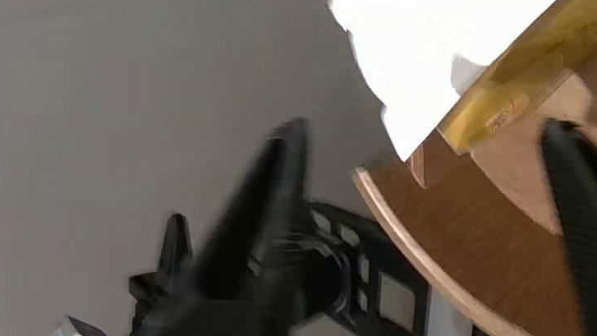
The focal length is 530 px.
Query: How much is the distance from the surface at (271, 115) to the surface at (379, 305)?
1) 16.9 inches 2) 9.2 inches
Result: 1
Query: How much is the distance from the surface at (344, 240) to the surface at (381, 264)?
1) 1.3 inches 2) 2.5 inches
Result: 2
Query: What's the distance from my viewpoint to the surface at (344, 240)?
1) 65.6 inches 2) 40.2 inches 3) 24.7 inches
Result: 3
Query: Could you check if the surface at (271, 115) is closer to the camera than 30 inches?
1) No 2) Yes
Result: 1
Query: Is the surface at (379, 305) farther from the camera than the surface at (287, 108)?
1) Yes 2) No
Result: 2
Query: 40 inches — is the surface at (381, 264) closer than that to the camera?
1) No 2) Yes
Result: 2
